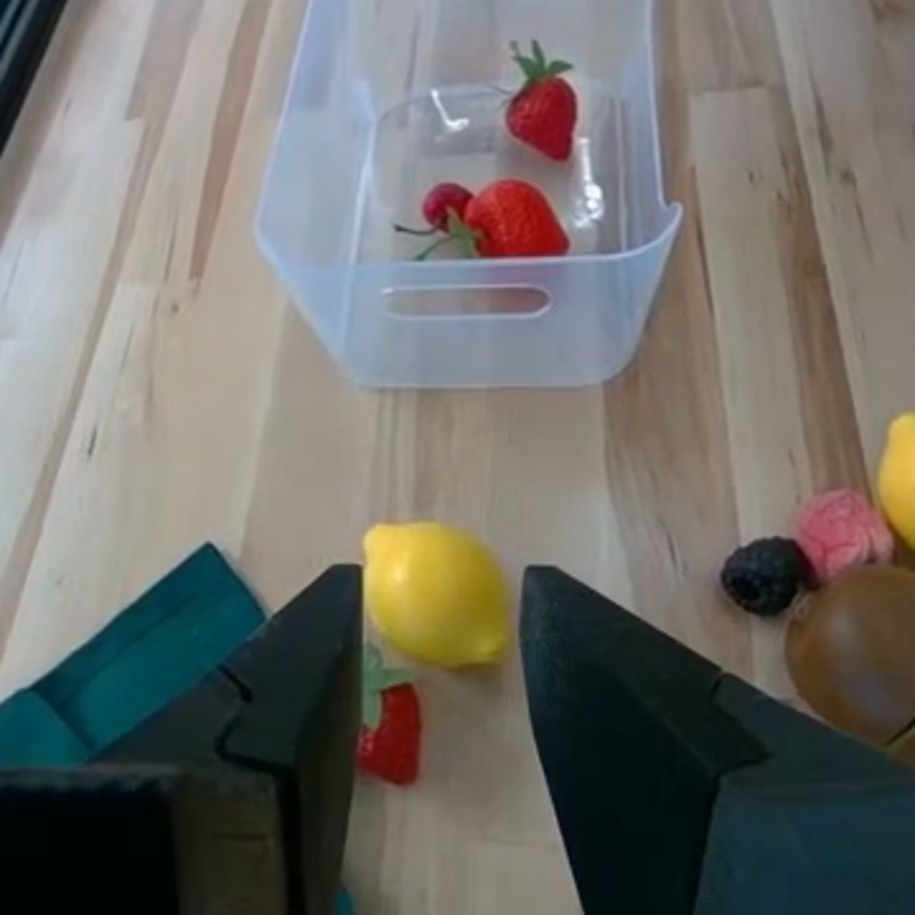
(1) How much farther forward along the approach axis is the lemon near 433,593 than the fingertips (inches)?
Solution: Roughly 5.3 in
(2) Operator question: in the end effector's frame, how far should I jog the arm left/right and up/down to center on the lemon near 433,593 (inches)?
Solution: 0.2 in right, 2.8 in down
